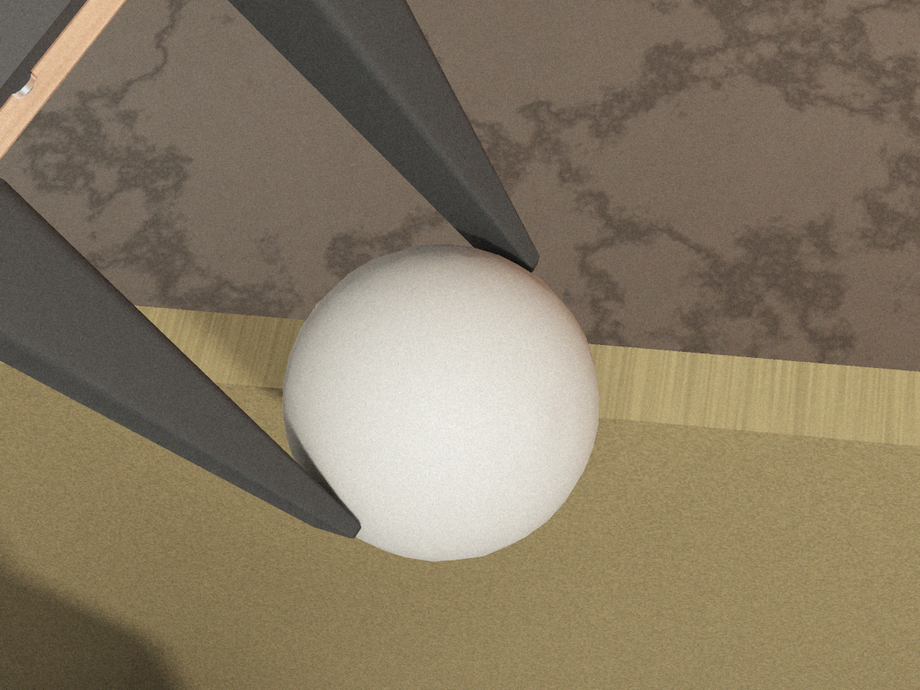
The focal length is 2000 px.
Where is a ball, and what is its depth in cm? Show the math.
Location: (442, 401)
Edges: (345, 277), (543, 523)
Size in the image = sqrt((543 - 345)**2 + (523 - 277)**2) = 316 px
Real size ~ 6.5 cm
Distance = focal length * real size / size in the image = 2000 * 6.5 / 316 = 41.1 cm
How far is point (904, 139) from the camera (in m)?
1.724
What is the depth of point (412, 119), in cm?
39.5
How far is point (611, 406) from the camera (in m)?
0.465
